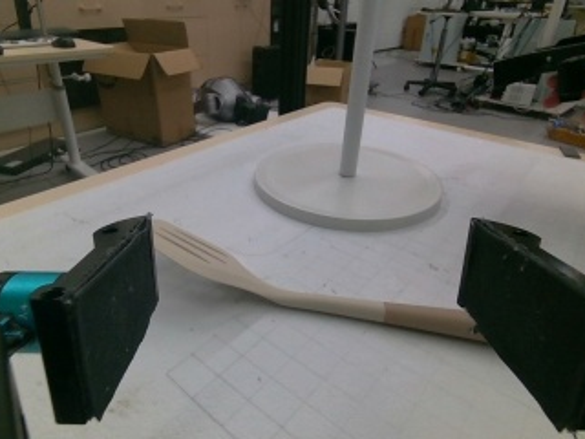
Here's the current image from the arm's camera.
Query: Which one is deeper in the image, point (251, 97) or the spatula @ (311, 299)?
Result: point (251, 97)
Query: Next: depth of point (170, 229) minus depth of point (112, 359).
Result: about 0.8 ft
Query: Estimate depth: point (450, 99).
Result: about 11.3 ft
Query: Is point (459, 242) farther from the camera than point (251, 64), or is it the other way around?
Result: point (251, 64)
